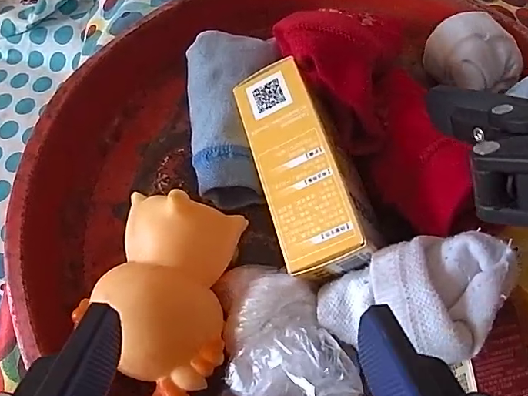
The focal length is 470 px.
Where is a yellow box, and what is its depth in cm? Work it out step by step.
Pixel: (312, 184)
Edge pixels: (261, 181), (345, 156)
Apparent size = sqrt((345 - 261)^2 + (181 - 156)^2) = 88 px
Physical size ≈ 3.3 cm
Distance from the camera = focal length * physical size / apparent size = 470 * 3.3 / 88 = 17.6 cm
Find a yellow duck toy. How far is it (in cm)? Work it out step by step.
Pixel: (178, 243)
Edge pixels: (128, 376), (212, 207)
Apparent size = sqrt((212 - 128)^2 + (376 - 207)^2) = 189 px
Physical size ≈ 7.0 cm
Distance from the camera = focal length * physical size / apparent size = 470 * 7.0 / 189 = 17.4 cm
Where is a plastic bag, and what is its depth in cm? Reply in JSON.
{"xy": [290, 379], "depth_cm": 14.9}
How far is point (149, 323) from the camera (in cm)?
15.6
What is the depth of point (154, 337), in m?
0.15
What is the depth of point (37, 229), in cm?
19.1
